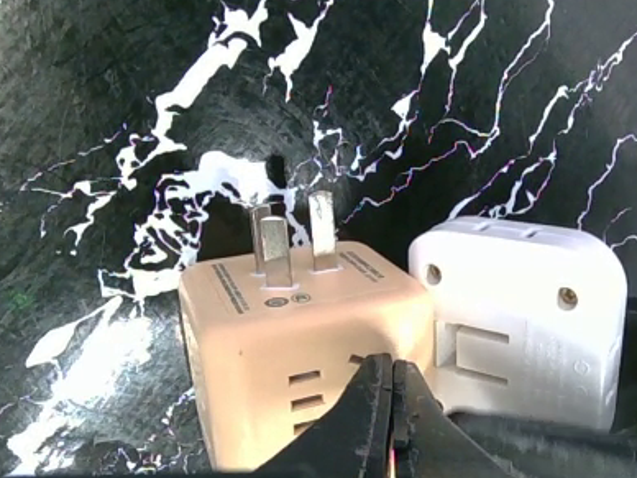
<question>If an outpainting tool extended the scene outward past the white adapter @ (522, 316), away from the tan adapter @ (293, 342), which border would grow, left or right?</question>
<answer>right</answer>
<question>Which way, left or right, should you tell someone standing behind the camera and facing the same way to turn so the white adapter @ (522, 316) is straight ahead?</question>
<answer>right</answer>
